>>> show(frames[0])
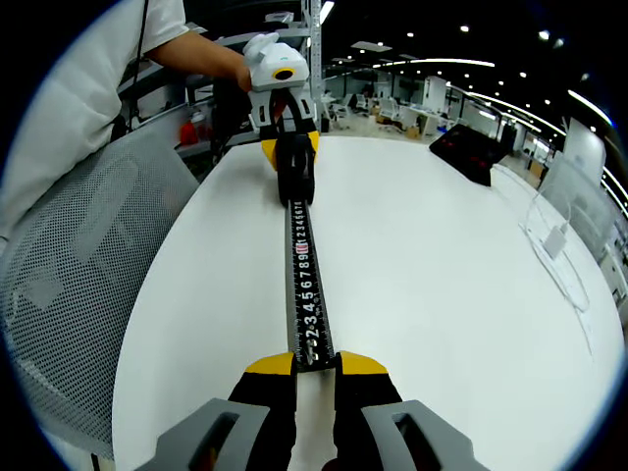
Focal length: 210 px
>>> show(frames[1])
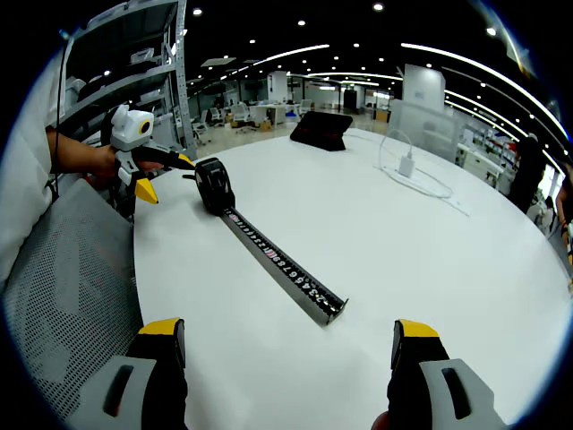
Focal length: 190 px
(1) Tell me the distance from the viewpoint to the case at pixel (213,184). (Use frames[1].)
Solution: 27.1cm
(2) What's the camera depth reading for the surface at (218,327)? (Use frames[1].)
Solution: 16.2cm
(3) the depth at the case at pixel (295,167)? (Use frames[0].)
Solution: 22.5cm
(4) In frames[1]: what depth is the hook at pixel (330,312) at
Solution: 16.0cm
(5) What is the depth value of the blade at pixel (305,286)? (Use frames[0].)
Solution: 15.5cm
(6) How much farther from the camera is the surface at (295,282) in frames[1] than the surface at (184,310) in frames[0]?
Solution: 4.1cm
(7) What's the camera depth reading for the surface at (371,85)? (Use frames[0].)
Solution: 415.7cm
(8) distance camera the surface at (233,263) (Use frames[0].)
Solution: 18.8cm
